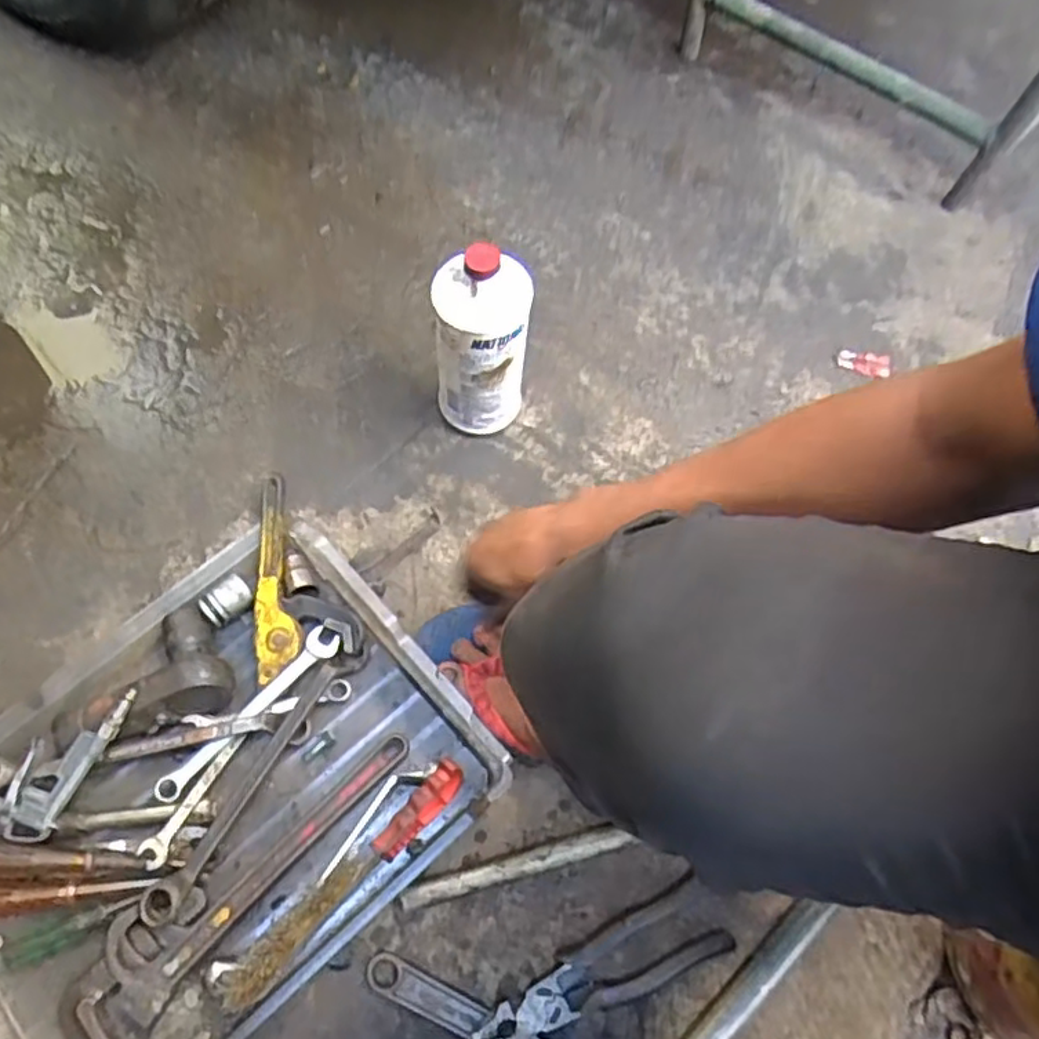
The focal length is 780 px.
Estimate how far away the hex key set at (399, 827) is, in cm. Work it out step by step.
Edge pixels: (321, 886), (451, 761)
Physical size parallel to the image plane ≈ 15.1 cm
Size in the image = √((451 - 321)² + (886 - 761)²) = 180 px
Distance = focal length · physical size / size in the image = 780 · 15.1 / 180 = 65.4 cm
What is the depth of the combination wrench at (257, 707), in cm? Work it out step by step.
Edge pixels: (160, 803), (336, 631)
Physical size parallel to the image plane ≈ 21.5 cm
Size in the image = √((336 - 160)² + (803 - 631)²) = 246 px
Distance = focal length · physical size / size in the image = 780 · 21.5 / 246 = 68.2 cm
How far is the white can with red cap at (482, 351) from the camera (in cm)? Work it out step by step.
Edge pixels: (482, 241), (482, 436)
Physical size parallel to the image plane ≈ 18.7 cm
Size in the image = 436 - 241 = 195 px
Distance = focal length · physical size / size in the image = 780 · 18.7 / 195 = 74.8 cm
